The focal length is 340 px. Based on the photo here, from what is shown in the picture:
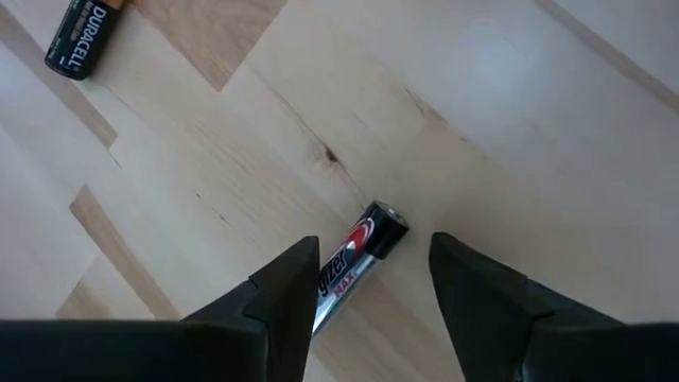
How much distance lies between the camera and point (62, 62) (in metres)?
0.116

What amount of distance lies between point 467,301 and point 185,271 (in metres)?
0.089

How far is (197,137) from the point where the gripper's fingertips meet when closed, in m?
0.068

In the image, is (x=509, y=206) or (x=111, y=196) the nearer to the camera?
(x=509, y=206)

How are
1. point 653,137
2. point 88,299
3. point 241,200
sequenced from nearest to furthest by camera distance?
point 653,137 → point 241,200 → point 88,299

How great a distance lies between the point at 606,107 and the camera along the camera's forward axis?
8.0 centimetres

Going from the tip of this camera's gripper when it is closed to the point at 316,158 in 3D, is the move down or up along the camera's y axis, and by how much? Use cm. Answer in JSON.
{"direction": "up", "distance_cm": 2.8}

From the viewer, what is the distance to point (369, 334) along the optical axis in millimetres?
100

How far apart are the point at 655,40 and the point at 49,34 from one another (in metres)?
0.182

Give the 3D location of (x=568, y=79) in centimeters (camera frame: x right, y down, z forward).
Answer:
(5.4, -2.7, 8.1)

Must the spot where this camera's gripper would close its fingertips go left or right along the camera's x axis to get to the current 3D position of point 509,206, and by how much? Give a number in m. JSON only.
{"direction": "right", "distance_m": 0.032}

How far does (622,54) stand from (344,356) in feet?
0.348

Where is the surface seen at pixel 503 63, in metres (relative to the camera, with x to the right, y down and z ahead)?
(0.040, -0.032, 0.085)

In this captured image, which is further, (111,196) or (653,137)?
(111,196)

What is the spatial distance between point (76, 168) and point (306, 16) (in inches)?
3.92

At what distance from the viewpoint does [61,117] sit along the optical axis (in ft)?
0.405

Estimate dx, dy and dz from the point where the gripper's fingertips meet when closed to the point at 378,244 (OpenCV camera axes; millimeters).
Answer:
(-1, -4, -17)

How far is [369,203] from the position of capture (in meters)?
0.097

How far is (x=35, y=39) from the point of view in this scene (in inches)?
4.86

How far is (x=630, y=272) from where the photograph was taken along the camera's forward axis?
0.268 ft

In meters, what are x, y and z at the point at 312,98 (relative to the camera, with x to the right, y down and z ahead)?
(-0.009, -0.027, 0.098)

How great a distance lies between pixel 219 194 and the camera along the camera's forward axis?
0.109 metres

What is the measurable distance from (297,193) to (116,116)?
0.072 m

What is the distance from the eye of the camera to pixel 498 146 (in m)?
0.087

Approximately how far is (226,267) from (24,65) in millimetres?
108

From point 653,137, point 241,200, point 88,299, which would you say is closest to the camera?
point 653,137

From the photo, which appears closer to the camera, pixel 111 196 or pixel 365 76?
pixel 365 76
